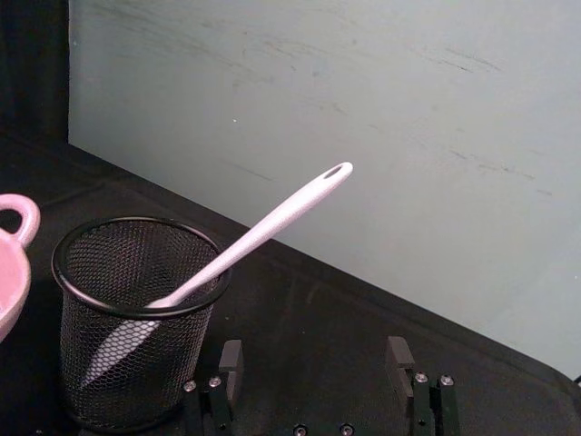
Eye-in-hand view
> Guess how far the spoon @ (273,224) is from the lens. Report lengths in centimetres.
19.0
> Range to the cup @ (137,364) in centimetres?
17.8
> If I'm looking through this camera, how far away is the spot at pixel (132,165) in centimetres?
83.7
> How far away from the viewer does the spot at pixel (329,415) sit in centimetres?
26.2
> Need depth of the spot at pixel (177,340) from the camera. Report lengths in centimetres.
18.0
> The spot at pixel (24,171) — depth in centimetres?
40.1
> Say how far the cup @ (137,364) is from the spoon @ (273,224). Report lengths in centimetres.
9.8
